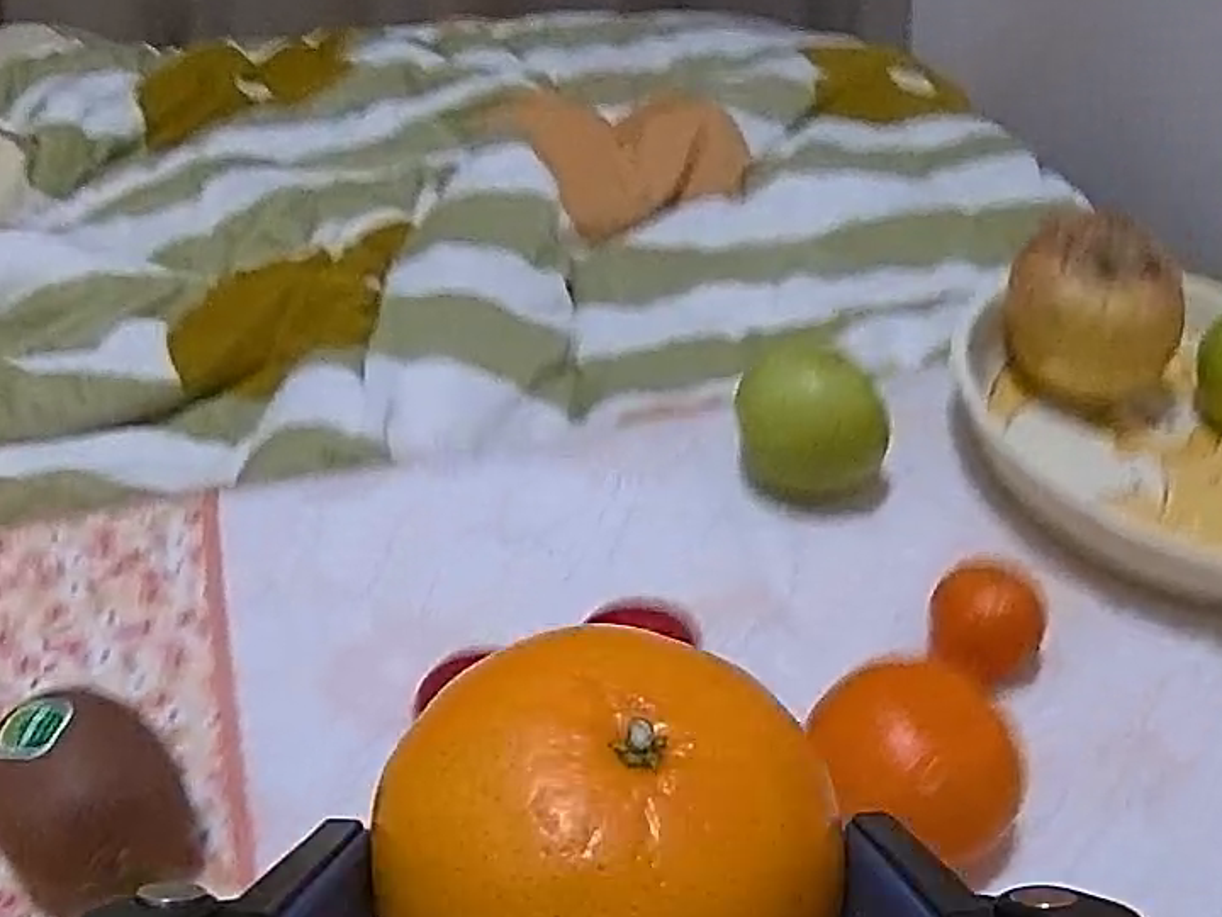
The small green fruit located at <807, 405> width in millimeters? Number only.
50
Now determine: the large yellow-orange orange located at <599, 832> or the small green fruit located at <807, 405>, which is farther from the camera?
small green fruit
